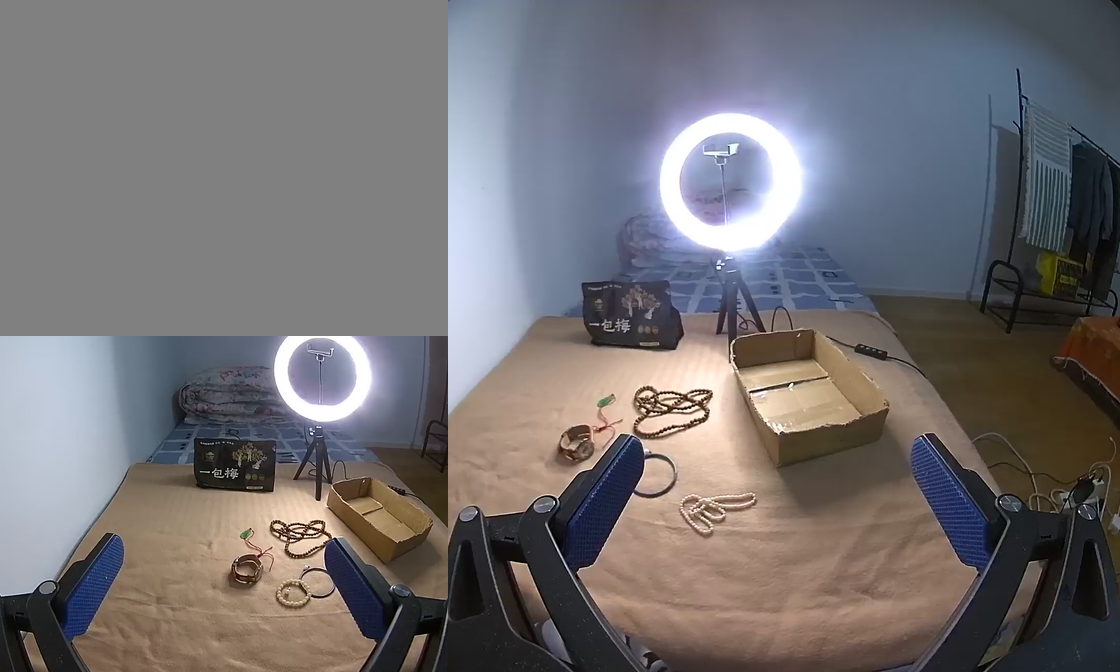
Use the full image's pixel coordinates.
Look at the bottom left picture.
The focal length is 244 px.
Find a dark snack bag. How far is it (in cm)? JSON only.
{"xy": [235, 470], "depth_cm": 69.5}
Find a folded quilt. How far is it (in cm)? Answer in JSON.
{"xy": [229, 397], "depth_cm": 135.7}
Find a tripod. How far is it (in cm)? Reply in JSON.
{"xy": [319, 445], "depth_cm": 64.7}
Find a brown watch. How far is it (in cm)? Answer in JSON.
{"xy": [247, 568], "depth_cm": 43.6}
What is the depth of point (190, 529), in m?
0.546
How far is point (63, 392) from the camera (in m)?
0.443
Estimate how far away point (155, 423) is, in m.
1.075
